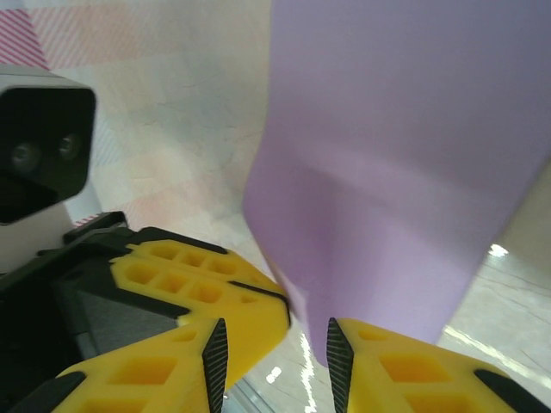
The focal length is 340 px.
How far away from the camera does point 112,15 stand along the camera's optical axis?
0.782 feet

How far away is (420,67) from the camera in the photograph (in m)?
0.09

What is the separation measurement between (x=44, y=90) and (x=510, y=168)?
135 mm

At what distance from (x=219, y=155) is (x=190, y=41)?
0.06 m

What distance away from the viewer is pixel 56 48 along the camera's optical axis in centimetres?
40.7

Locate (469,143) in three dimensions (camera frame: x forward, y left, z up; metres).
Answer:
(0.088, -0.052, 0.017)

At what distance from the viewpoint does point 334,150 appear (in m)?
0.13

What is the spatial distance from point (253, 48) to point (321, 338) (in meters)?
0.15

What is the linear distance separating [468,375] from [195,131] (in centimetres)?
18.4

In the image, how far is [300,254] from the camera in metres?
0.17

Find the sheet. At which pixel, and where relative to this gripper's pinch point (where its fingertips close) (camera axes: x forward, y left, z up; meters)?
[396, 172], offset (0.016, -0.039, 0.046)

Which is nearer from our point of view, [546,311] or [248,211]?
[546,311]

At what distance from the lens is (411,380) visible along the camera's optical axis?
0.07 m

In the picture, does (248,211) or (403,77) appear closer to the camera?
(403,77)

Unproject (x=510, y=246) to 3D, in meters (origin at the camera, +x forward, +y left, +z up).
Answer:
(0.090, -0.064, -0.010)

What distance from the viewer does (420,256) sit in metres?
0.11

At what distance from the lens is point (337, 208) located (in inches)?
5.37

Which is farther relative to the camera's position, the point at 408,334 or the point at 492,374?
the point at 408,334
